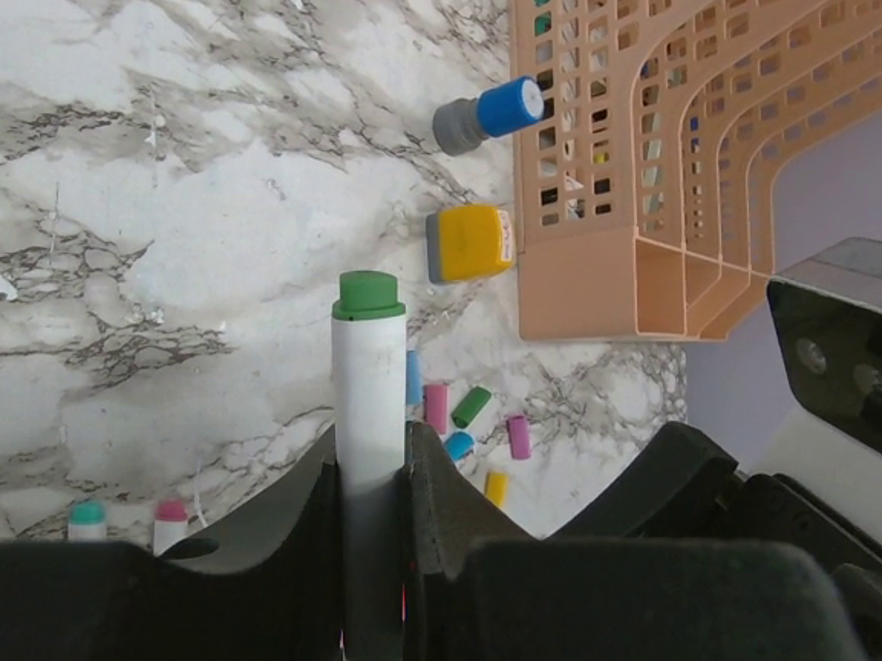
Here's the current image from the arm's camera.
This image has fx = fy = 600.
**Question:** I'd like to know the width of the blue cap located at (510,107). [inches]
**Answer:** Somewhere near 1.0 in.

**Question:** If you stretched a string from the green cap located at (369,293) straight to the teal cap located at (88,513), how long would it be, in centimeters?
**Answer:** Straight line: 18.2 cm.

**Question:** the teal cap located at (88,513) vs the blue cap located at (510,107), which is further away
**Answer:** It's the blue cap.

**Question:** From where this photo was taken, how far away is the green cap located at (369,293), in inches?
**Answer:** I'd say 3.9 in.

